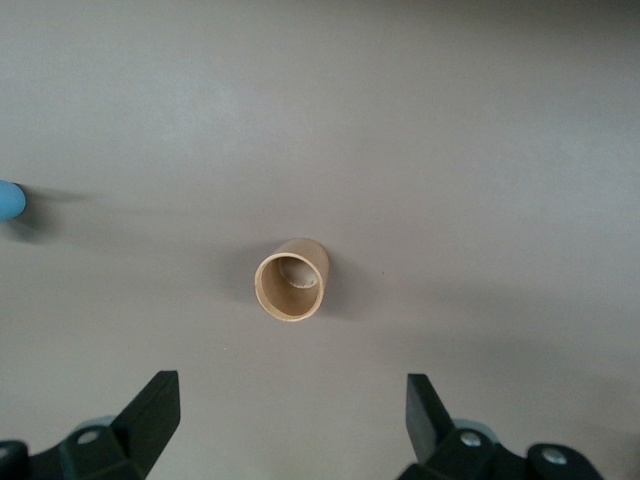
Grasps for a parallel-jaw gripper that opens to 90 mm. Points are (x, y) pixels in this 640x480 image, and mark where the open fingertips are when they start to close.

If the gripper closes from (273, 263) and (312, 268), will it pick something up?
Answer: No

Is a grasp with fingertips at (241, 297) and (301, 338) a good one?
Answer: No

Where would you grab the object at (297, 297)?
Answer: [[275, 248], [329, 279]]

